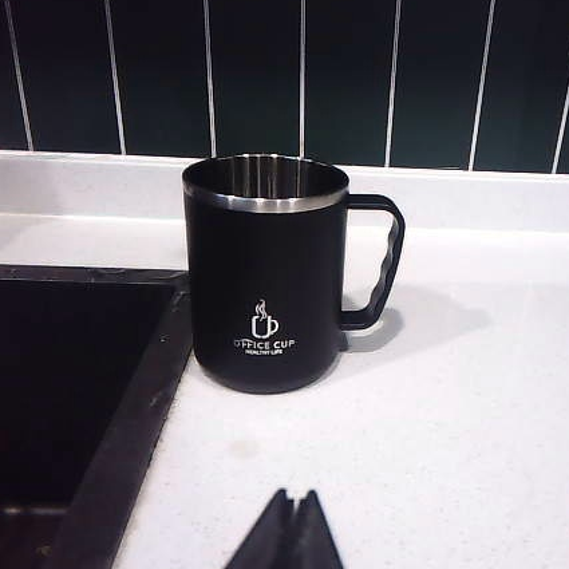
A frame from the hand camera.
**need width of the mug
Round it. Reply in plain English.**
The real width of the mug is roughly 11 cm.

